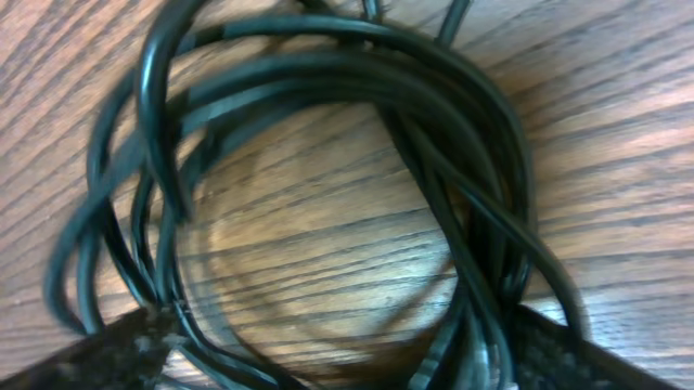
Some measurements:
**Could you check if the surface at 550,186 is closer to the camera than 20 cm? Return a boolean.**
True

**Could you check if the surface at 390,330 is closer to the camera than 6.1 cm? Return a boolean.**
False

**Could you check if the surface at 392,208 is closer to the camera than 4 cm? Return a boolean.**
False

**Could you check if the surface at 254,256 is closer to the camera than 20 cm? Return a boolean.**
True

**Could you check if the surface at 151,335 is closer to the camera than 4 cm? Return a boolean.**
False

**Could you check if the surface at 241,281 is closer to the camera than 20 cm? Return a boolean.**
True

